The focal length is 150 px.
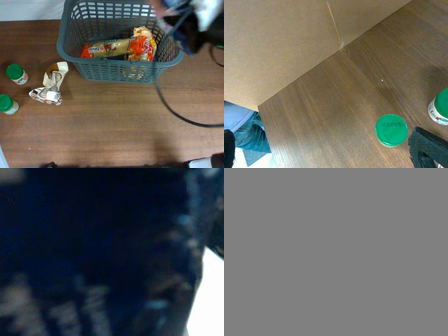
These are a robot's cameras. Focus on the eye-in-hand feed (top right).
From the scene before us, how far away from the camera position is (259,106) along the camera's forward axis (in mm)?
554

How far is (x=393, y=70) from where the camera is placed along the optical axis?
47.4cm

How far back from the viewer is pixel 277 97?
551 mm

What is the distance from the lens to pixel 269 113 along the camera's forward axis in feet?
1.744

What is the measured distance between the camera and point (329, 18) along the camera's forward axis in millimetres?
434

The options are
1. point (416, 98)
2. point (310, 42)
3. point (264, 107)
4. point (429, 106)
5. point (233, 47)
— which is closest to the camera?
point (233, 47)

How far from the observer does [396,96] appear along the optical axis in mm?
437

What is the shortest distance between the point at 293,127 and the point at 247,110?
24.7 cm

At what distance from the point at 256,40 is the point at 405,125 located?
39.4 centimetres

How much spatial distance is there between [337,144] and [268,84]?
292mm

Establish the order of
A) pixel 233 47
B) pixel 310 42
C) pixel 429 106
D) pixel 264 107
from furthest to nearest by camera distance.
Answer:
pixel 264 107, pixel 310 42, pixel 429 106, pixel 233 47

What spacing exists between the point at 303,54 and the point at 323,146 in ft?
0.944

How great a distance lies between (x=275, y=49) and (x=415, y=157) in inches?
16.26

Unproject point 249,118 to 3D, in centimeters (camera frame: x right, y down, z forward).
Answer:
(-37.7, 15.0, 64.7)

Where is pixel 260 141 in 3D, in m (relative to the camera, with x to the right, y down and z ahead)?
(-0.393, 0.296, 0.768)

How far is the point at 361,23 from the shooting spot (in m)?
0.523

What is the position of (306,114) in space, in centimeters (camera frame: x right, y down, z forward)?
(-9.7, 10.0, 49.1)

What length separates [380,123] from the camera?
337mm

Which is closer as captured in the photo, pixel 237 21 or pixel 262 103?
pixel 237 21

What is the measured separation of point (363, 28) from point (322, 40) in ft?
0.546

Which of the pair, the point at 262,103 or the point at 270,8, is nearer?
the point at 270,8

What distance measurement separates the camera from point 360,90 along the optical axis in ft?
1.560

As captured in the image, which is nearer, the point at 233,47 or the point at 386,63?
the point at 233,47
